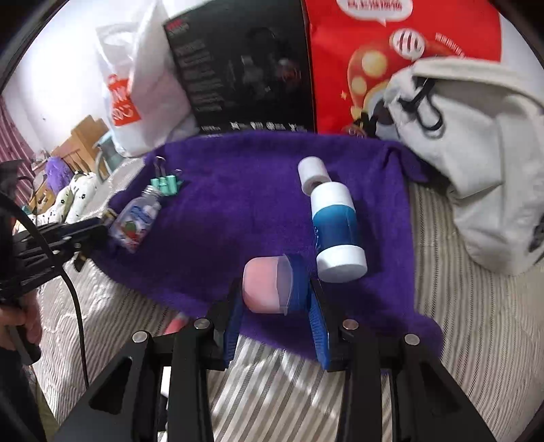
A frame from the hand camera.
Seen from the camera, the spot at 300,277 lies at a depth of 11 cm.
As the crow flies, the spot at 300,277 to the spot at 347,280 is 6 cm.
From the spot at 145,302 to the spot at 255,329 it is 12 cm.
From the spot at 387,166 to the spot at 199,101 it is 30 cm.
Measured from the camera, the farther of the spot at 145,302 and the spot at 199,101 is the spot at 199,101.
